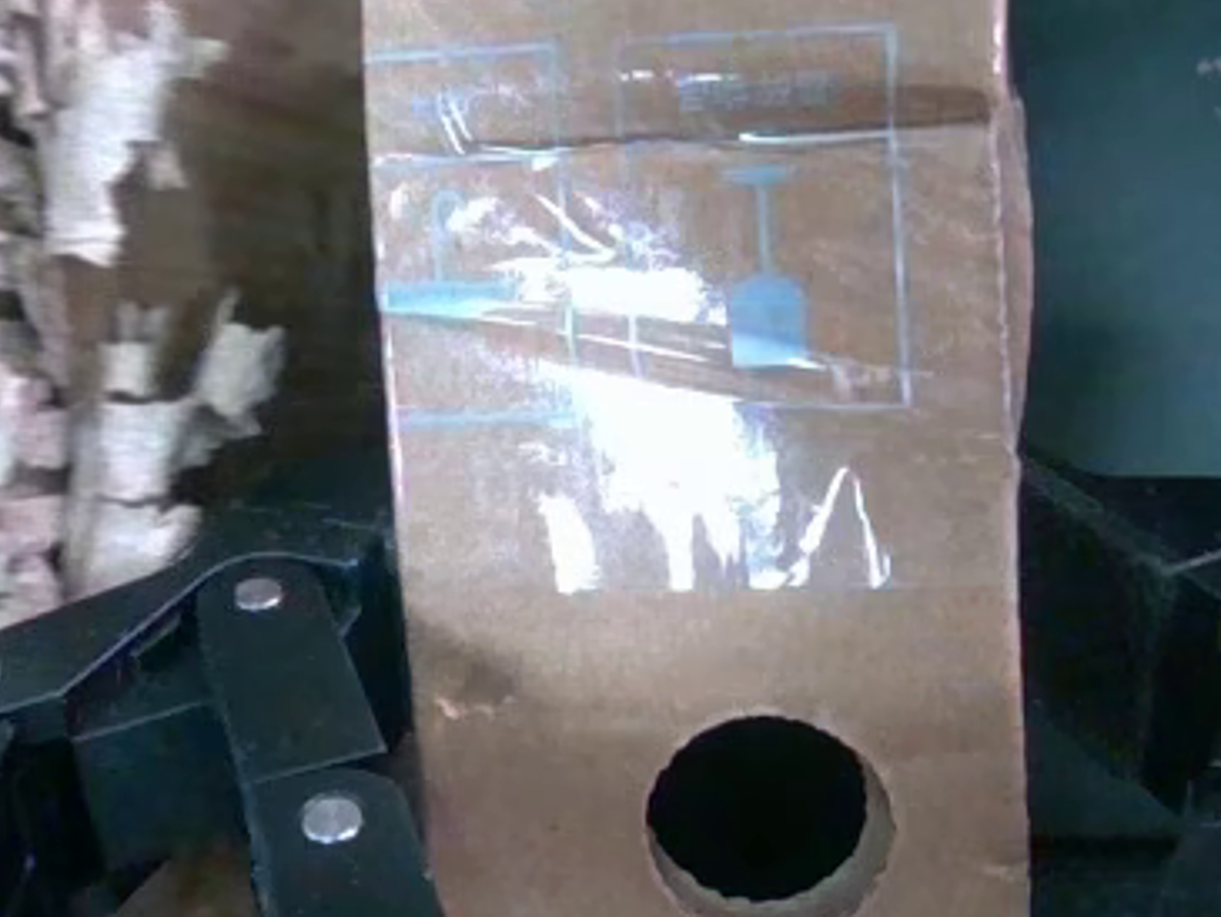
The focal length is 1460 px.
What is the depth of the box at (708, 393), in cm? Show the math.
Physical span ≈ 5.6 cm
Endpoints: (389, 413), (1023, 374)
Span in the image = √((1023 - 389)² + (413 - 374)²) = 635 px
Depth = focal length · physical span / span in the image = 1460 · 5.6 / 635 = 12.9 cm
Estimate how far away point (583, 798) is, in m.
0.131
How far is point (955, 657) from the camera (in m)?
0.127
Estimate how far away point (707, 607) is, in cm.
12.9
